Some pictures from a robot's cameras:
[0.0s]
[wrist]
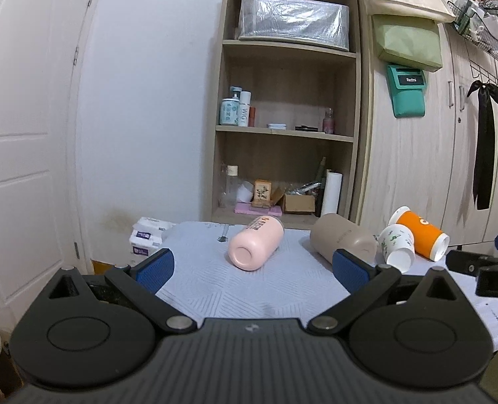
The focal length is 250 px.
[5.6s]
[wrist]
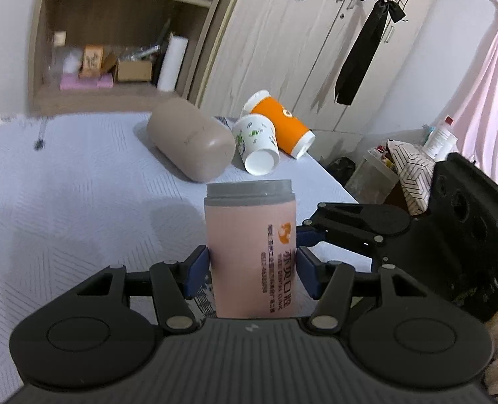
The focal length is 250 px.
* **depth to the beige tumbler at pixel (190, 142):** 26.6 cm
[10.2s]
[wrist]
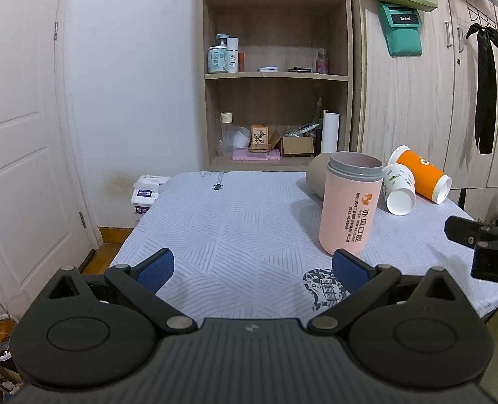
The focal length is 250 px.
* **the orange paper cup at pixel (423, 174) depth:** 39.3 cm
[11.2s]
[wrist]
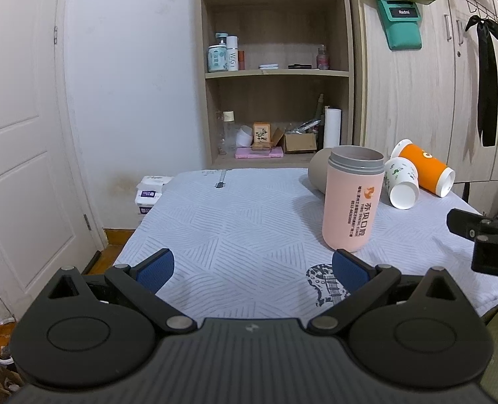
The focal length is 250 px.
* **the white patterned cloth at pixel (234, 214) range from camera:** 36.4 cm
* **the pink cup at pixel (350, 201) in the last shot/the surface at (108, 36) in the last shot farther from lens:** The surface at (108, 36) in the last shot
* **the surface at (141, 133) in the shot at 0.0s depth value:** 111.3 cm
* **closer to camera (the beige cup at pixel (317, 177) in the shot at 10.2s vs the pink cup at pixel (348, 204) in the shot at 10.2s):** The pink cup
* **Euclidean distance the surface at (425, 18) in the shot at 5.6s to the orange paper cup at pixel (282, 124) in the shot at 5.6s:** 140.5 cm
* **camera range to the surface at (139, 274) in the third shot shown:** 10.6 cm
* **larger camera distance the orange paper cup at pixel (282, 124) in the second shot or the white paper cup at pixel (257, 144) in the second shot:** The orange paper cup
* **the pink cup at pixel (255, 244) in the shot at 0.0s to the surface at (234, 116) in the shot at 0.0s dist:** 55.4 cm
